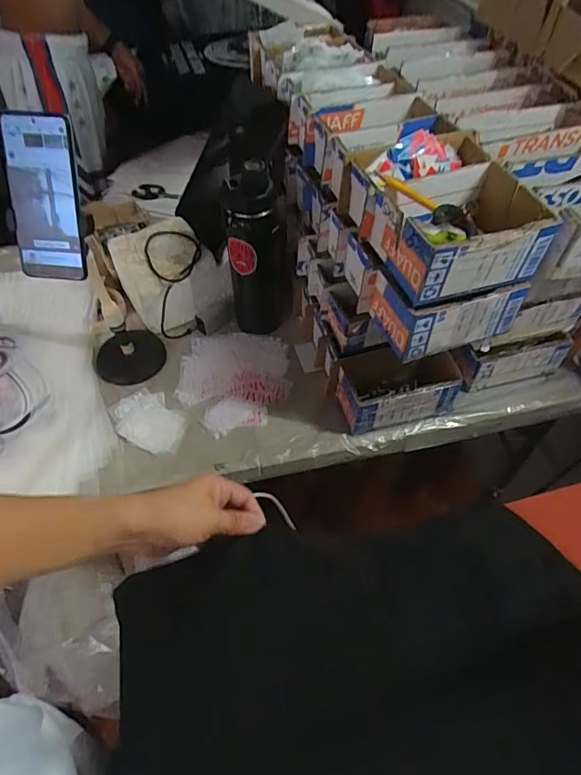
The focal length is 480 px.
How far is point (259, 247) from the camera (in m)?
0.69
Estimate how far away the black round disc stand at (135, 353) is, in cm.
77.5
